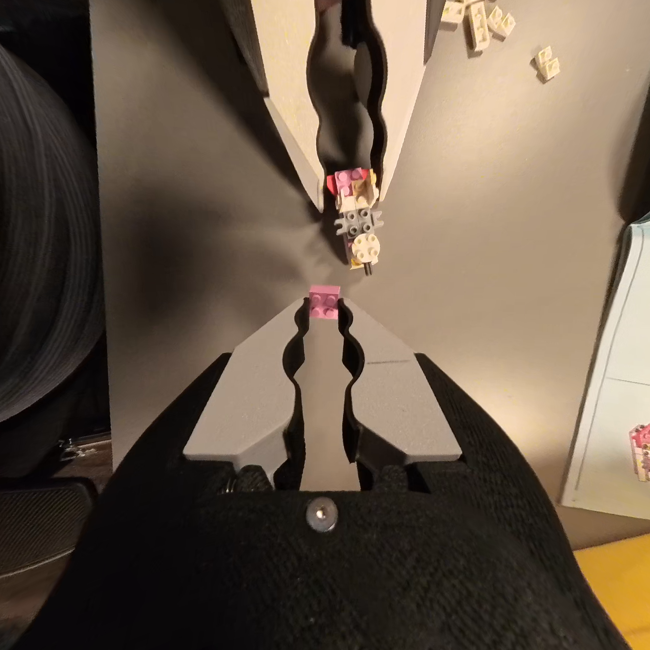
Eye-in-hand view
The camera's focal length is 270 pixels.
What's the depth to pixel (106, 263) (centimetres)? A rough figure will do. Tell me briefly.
Looks like 18 cm.
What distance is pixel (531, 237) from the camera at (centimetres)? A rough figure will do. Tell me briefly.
18 cm from the camera.
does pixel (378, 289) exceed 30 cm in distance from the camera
No.
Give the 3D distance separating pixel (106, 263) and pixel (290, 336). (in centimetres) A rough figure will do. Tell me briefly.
Straight line: 16 cm.
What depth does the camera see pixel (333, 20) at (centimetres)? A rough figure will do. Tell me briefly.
17 cm.
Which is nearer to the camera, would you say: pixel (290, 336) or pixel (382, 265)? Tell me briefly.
Pixel (290, 336), it seems.
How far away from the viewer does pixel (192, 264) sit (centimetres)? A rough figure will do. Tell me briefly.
Depth: 18 cm.
